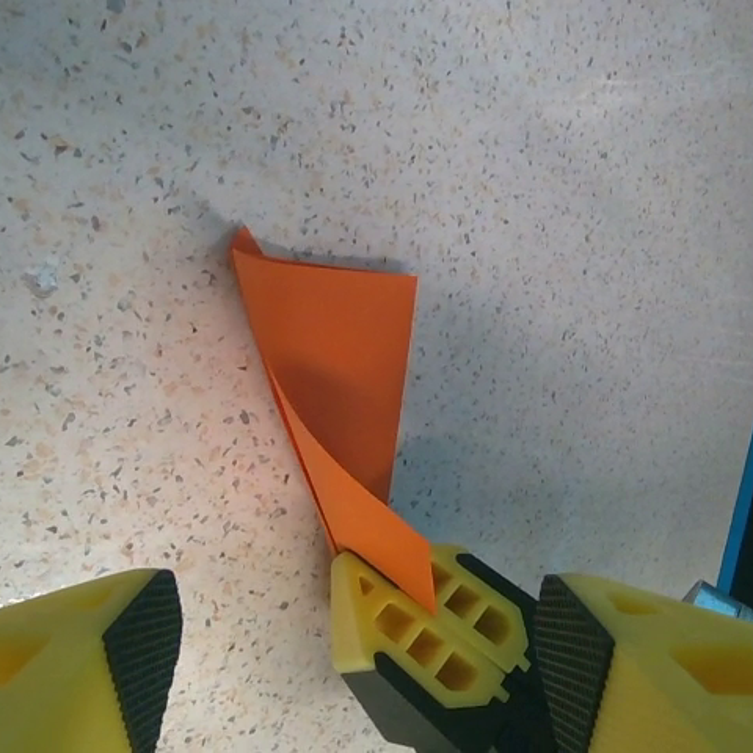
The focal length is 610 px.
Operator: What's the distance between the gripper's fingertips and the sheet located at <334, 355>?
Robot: Approx. 126 mm.
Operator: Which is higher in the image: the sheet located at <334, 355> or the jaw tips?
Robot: The sheet located at <334, 355>.
